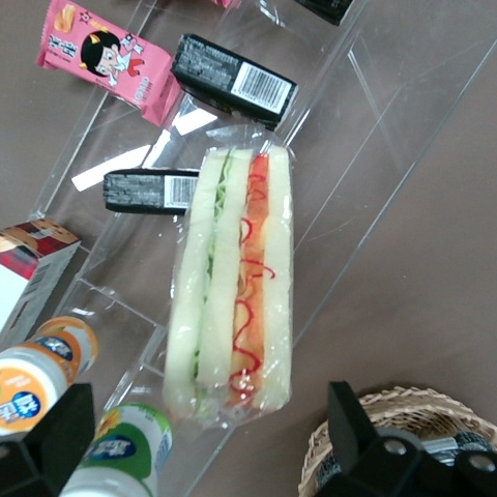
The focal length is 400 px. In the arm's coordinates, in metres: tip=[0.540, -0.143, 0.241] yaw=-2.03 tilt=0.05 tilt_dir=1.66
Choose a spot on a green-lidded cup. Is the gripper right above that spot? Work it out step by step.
Green-lidded cup: pixel (123, 448)
Going straight down, the gripper lands at: (214, 386)
Gap right in the image ≈ -0.059 m
Gap up in the image ≈ -0.068 m
Image right, in the arm's axes = (cos(yaw), sin(yaw)) = (cos(-2.03), sin(-2.03)) = (-0.443, -0.896)
Image up, in the arm's axes = (-sin(yaw), cos(yaw)) = (0.896, -0.443)
Move = gap right · image right + gap up · image up = -0.059 · (-0.443, -0.896) + (-0.068) · (0.896, -0.443) = (-0.035, 0.083) m
Goal = tip + move = (0.540, -0.143) + (-0.035, 0.083) = (0.505, -0.060) m
Length of the move = √((-0.035)² + 0.083²) = 0.090 m
Lined up (within 0.02 m)? 0.090 ≥ 0.02, so no
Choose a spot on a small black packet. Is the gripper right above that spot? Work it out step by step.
Small black packet: pixel (149, 189)
Going straight down, the gripper lands at: (214, 386)
Gap right in the image ≈ -0.051 m
Gap up in the image ≈ 0.074 m
Image right, in the arm's axes = (cos(yaw), sin(yaw)) = (cos(-2.03), sin(-2.03)) = (-0.443, -0.896)
Image up, in the arm's axes = (-sin(yaw), cos(yaw)) = (0.896, -0.443)
Move = gap right · image right + gap up · image up = -0.051 · (-0.443, -0.896) + 0.074 · (0.896, -0.443) = (0.089, 0.013) m
Goal = tip + move = (0.540, -0.143) + (0.089, 0.013) = (0.629, -0.130) m
Length of the move = √(0.089² + 0.013²) = 0.090 m
Lined up (within 0.02 m)? 0.090 ≥ 0.02, so no
